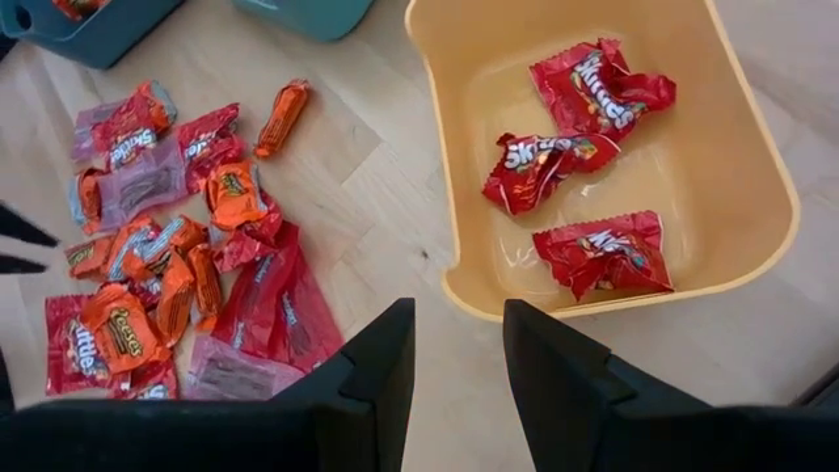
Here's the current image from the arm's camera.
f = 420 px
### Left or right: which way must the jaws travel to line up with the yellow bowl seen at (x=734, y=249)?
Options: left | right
right

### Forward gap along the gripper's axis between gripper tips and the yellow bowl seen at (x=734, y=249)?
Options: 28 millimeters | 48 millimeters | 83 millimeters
83 millimeters

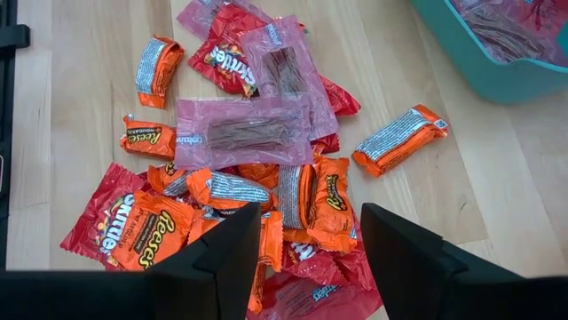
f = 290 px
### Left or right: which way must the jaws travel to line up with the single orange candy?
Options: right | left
right

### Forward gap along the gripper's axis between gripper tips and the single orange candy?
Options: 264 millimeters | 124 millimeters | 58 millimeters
124 millimeters

